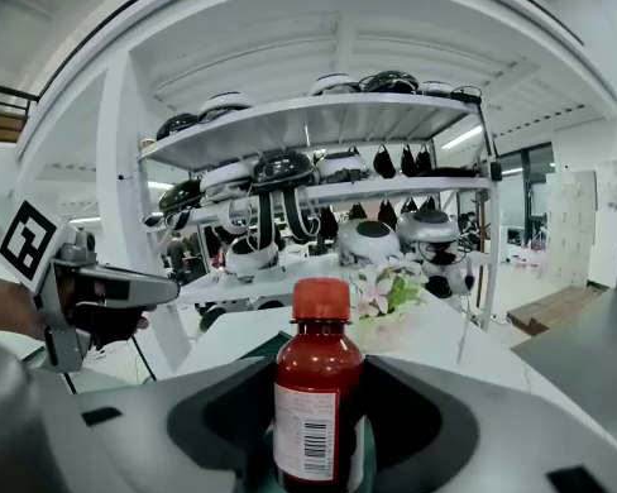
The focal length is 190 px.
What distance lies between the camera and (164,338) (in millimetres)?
957

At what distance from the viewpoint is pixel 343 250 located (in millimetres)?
1078

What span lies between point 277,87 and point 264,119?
1.60m

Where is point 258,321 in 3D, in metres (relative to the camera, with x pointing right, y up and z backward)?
(-0.153, -0.224, -0.543)

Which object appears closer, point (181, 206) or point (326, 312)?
point (326, 312)

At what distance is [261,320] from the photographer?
0.55m

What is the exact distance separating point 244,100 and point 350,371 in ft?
4.01

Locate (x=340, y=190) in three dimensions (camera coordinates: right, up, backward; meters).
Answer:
(0.140, 0.250, -0.829)

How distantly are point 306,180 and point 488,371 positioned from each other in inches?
34.84

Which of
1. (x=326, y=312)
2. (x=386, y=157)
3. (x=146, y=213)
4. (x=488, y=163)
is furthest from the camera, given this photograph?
(x=386, y=157)

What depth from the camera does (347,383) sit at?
80 millimetres

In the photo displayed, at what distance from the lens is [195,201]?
1.02 metres

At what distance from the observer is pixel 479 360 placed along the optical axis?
0.788ft

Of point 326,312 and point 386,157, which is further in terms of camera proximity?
point 386,157

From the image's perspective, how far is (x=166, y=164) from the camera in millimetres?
1118

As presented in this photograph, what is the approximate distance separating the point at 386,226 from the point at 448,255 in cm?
35.0

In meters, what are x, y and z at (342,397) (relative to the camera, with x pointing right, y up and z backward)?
(0.016, -0.075, -0.077)

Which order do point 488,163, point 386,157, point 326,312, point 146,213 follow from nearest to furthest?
point 326,312
point 488,163
point 146,213
point 386,157

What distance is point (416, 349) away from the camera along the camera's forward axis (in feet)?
1.06

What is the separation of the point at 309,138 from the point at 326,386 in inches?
55.28

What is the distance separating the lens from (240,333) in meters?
0.49

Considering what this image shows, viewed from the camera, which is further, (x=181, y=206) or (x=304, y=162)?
(x=181, y=206)

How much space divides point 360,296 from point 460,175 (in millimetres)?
917
